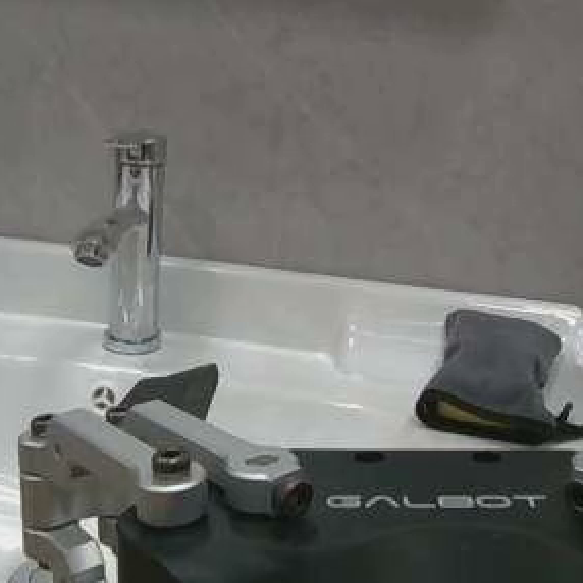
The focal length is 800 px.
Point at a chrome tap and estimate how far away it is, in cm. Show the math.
Pixel: (133, 237)
Opposite edges: (114, 349), (120, 137)
Span in pixels = sqrt((120 - 114)^2 + (349 - 137)^2) = 212 px
Real span: about 18.9 cm
Distance = focal length * real span / span in pixels = 800 * 18.9 / 212 = 71.3 cm
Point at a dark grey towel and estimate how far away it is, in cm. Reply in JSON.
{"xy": [488, 374], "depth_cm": 60.7}
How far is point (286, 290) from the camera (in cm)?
73.8
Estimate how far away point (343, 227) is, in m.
0.75
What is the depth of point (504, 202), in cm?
74.6
